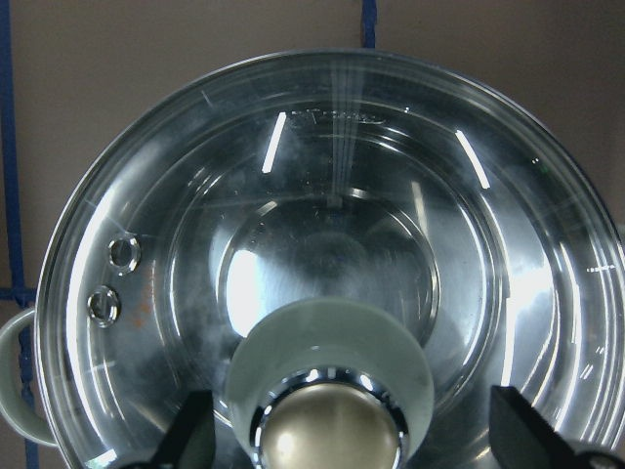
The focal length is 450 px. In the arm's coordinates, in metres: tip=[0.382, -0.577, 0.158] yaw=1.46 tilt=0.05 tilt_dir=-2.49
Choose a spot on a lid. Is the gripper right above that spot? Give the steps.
Lid: pixel (374, 178)
Where the gripper would land: (347, 398)
Gap right in the image ~ 0.020 m
Gap up in the image ~ 0.081 m
Image right, in the arm's axes = (cos(yaw), sin(yaw)) = (cos(1.46), sin(1.46)) = (0.111, 0.994)
Image up, in the arm's axes = (-sin(yaw), cos(yaw)) = (-0.994, 0.111)
Move = gap right * image right + gap up * image up = 0.020 * (0.111, 0.994) + 0.081 * (-0.994, 0.111) = (-0.078, 0.029) m
Target = tip + move = (0.382, -0.577) + (-0.078, 0.029) = (0.304, -0.548) m
Distance to move = sqrt((-0.078)**2 + 0.029**2) = 0.083 m
Lined up (within 0.02 m)? 0.083 >= 0.02, so no
